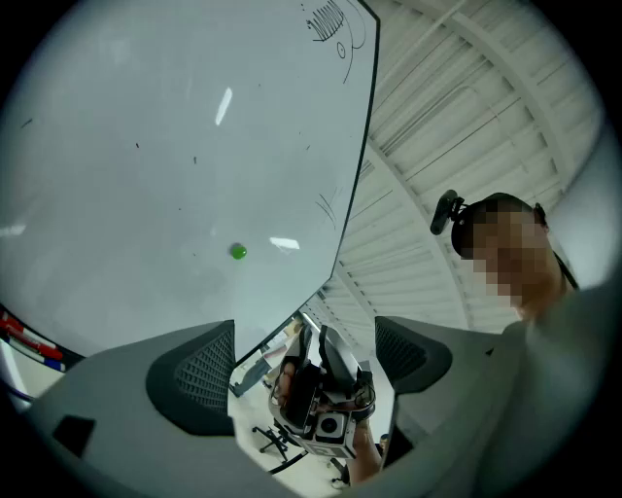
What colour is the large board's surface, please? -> White, slightly greyish
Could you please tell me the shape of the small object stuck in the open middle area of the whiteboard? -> It is round.
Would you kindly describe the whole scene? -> A wide-angle view shows a large whiteboard with a small green object on it and some dark pen marks near its edge. Two gripper fingers reach in from the bottom, and a person wearing a head-mounted device, with their face pixelated, stands on the right. Behind them is a pale ceiling with beams, and another handheld device with a camera is visible near the bottom centre.
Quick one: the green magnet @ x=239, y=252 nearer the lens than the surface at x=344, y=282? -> yes
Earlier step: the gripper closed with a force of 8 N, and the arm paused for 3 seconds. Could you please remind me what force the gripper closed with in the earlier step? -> The gripper closed with a force of 8 N.
